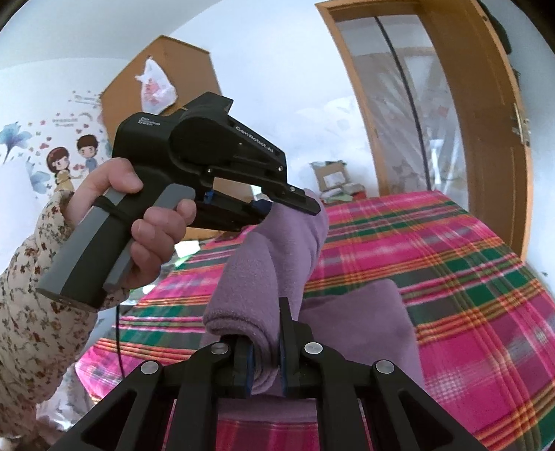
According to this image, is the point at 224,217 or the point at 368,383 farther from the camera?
the point at 224,217

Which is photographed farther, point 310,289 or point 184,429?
point 310,289

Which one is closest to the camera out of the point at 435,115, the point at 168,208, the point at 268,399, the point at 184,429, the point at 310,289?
the point at 184,429

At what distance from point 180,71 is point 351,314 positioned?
61.55 inches

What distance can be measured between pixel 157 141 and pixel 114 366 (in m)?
0.358

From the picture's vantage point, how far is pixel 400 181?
1647mm

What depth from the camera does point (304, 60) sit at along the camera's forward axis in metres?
1.297

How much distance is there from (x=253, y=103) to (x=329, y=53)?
0.683m

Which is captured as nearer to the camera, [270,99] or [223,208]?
[223,208]

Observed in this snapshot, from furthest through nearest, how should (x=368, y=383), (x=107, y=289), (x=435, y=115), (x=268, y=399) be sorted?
(x=435, y=115), (x=268, y=399), (x=107, y=289), (x=368, y=383)

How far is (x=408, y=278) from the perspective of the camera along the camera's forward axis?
0.283 m

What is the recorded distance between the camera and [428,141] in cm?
144.4

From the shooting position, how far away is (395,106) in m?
1.439

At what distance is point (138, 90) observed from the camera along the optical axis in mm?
1108

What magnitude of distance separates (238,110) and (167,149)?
1.703 metres

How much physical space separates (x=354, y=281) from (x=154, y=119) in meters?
0.319

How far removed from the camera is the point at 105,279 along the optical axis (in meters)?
0.091

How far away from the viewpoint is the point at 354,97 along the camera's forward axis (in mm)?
1298

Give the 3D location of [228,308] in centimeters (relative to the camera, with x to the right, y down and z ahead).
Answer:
(-1.9, 3.3, 8.5)

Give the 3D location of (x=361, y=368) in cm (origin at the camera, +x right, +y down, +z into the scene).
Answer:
(3.0, 5.0, 6.5)

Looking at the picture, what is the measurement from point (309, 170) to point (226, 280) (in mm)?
1573

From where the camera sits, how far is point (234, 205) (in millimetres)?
217

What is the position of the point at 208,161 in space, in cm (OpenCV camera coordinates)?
(-4.6, -4.4, 14.6)
